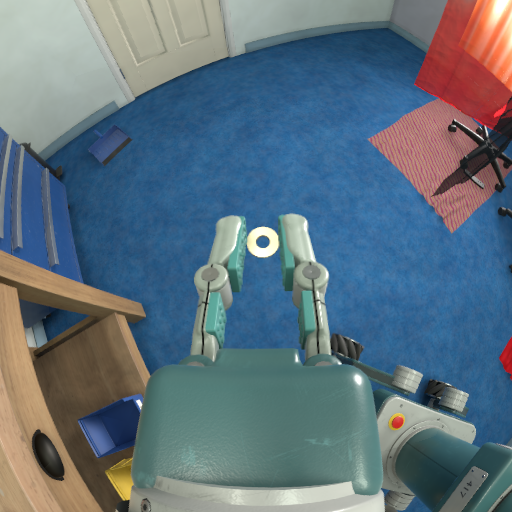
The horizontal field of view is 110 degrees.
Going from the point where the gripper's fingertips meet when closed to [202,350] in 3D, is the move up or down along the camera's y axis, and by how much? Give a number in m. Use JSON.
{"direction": "down", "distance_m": 0.036}

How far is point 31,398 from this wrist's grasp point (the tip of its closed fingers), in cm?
54.4

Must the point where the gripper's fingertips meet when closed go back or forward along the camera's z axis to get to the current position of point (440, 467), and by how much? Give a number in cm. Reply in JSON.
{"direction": "forward", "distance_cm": 19.5}

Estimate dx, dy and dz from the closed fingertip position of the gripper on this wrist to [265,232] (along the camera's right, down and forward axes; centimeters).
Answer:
(0.2, -0.6, 1.3)

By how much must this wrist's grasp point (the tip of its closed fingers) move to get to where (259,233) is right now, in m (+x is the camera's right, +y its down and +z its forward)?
(-0.001, -0.006, 0.013)

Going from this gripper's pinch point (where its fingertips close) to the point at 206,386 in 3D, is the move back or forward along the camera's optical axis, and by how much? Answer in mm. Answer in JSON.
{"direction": "back", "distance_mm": 65}

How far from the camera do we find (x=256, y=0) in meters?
1.260

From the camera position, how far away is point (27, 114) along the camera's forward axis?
1125 millimetres

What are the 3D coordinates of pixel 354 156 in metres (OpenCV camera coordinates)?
(0.526, -0.531, 1.288)

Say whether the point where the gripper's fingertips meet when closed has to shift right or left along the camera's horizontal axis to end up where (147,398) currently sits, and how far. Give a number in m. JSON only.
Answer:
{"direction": "left", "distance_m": 0.029}

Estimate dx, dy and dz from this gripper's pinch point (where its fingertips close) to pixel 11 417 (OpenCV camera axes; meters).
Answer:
(-0.365, 0.245, 0.101)

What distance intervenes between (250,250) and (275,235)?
15mm

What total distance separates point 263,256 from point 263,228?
15mm

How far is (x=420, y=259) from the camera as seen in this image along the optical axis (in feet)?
3.596

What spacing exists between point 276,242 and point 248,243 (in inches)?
0.55

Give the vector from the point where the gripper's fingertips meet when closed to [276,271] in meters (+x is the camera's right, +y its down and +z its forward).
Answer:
(0.084, 0.072, 1.009)

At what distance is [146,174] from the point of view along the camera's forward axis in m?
1.343

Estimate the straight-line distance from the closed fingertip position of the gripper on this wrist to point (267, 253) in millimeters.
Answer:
11

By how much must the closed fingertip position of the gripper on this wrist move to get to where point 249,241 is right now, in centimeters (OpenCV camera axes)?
(-0.6, -0.2, 1.2)

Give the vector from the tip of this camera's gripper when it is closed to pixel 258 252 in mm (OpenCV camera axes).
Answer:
(-2, 4, 10)
